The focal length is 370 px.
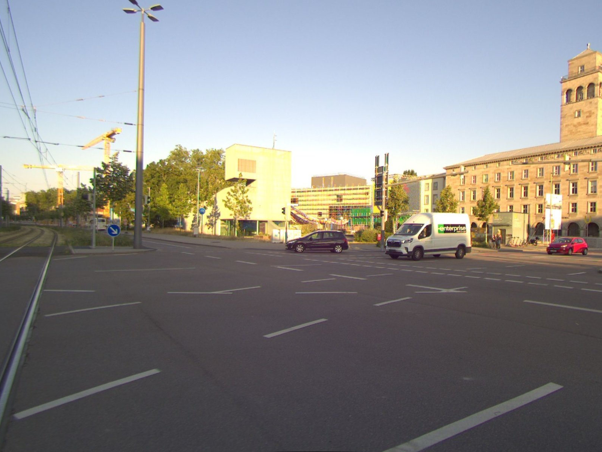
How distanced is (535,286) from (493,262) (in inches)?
347

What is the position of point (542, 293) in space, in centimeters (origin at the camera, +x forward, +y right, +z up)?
(925, 621, -167)

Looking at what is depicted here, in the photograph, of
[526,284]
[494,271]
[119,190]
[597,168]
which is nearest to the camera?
[526,284]

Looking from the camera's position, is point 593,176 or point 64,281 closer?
point 64,281

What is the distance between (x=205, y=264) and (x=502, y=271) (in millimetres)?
11789

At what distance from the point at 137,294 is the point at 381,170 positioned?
25.6m

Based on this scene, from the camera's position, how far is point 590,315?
22.6 ft

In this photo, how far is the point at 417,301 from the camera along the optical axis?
307 inches

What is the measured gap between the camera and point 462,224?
22346 mm

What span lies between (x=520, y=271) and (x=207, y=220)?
5901 cm

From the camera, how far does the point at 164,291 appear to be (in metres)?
8.53

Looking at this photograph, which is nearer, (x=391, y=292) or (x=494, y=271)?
(x=391, y=292)

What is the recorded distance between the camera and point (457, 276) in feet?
41.3

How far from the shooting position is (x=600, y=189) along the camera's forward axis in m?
74.0

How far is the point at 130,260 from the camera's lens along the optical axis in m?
15.1

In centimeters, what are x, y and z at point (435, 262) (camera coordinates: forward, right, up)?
(1836, 677, -178)

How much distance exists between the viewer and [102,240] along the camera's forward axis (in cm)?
2562

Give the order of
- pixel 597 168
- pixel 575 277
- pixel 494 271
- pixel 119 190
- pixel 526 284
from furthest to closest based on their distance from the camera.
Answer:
1. pixel 597 168
2. pixel 119 190
3. pixel 494 271
4. pixel 575 277
5. pixel 526 284

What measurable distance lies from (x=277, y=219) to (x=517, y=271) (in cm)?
4649

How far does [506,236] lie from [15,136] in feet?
160

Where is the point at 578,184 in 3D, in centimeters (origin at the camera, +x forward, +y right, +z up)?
(7715, 5971, 869)

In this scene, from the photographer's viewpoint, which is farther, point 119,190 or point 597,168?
point 597,168

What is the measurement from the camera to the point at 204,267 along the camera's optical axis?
13.8m
